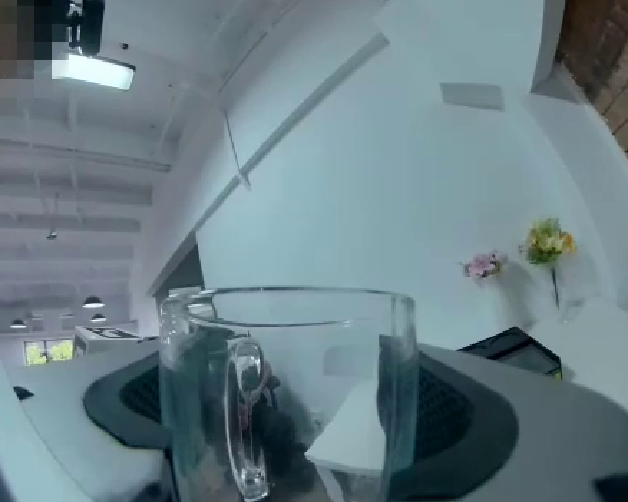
Query: The spot at pixel (290, 174) — depth, in meters?
Result: 1.21 m
Query: am i right that the spot at pixel (304, 78) is further from camera than the spot at pixel (184, 274)
Write 1 for yes and 0 for no.
Result: 0
Query: Does the spot at pixel (311, 214) fall at a range of less than 0.66 m from the camera? Write 1 for yes and 0 for no.
Result: 0
Query: Determine whether the spot at pixel (278, 126) is located at a distance greater than 2.6 m from the camera. Write 1 for yes and 0 for no.
Result: 0
Query: Depth estimate for the spot at pixel (197, 184), please. I need it in meters.
Result: 1.89 m
